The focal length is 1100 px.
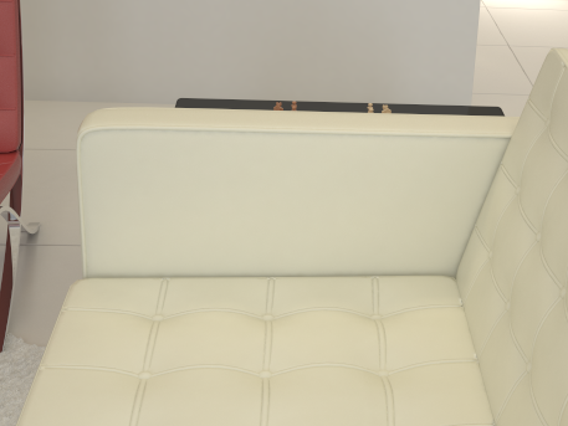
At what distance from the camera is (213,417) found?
1.73 meters

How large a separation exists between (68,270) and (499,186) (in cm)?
146

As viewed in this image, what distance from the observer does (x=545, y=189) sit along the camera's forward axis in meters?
1.75

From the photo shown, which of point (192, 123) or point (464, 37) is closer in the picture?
point (192, 123)

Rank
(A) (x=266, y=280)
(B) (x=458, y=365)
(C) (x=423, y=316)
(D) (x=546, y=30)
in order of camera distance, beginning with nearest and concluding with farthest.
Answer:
(B) (x=458, y=365) → (C) (x=423, y=316) → (A) (x=266, y=280) → (D) (x=546, y=30)

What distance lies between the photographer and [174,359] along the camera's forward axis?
189cm

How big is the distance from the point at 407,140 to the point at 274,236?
313 mm

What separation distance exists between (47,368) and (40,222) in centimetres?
152

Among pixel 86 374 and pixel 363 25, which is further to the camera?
pixel 363 25

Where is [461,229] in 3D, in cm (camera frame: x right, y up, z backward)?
(34, -3, -209)

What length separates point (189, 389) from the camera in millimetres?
1801

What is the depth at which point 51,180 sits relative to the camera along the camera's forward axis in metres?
3.60

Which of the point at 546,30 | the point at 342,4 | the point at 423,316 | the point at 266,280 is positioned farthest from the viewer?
the point at 546,30

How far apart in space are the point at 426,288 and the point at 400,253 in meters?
0.09

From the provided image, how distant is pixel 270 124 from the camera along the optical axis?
79.7 inches

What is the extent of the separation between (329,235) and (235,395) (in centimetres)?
43

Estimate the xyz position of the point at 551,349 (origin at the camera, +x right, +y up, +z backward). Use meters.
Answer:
(0.38, -0.20, -1.55)

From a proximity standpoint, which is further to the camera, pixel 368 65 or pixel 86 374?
pixel 368 65

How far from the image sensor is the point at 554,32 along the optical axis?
531 cm

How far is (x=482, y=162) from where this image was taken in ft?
6.67

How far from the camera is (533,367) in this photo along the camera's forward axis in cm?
161

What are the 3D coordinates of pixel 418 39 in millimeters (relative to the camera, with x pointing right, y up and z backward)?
(508, 661, -4132)

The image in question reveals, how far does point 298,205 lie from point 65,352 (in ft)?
1.61
